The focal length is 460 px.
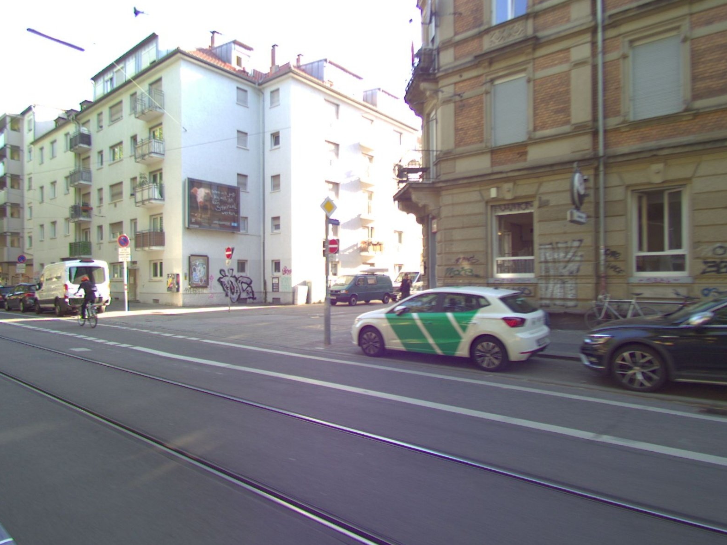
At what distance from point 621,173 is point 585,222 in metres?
1.54

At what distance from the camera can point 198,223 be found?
86.1ft

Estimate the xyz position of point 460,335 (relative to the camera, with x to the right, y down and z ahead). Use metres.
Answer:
(1.77, 1.13, 8.61)

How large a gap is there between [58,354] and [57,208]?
1374 inches

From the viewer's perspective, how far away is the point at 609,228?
12.9 metres

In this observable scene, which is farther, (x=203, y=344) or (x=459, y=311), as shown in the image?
(x=203, y=344)

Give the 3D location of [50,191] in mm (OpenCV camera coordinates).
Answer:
(-27386, -6898, 38527)

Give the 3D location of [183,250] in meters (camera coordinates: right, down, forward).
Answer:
(-10.36, -1.23, 25.90)

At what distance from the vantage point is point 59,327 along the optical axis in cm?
1532

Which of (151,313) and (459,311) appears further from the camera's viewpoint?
(151,313)

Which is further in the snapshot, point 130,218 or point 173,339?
point 130,218

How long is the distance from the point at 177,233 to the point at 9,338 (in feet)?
48.0

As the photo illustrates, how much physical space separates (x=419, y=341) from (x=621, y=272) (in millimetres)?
6853

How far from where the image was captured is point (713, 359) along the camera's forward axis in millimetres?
6547

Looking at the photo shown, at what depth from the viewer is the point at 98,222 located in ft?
107

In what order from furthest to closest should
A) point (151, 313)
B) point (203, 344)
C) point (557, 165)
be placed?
point (151, 313) → point (557, 165) → point (203, 344)

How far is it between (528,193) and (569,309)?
11.3 feet

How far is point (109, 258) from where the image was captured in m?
31.5

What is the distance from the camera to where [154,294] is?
27.6m

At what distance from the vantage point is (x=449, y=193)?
15.5 m

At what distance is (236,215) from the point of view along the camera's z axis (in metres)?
28.4

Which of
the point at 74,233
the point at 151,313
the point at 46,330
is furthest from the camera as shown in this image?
the point at 74,233

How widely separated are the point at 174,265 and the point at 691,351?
82.2 feet
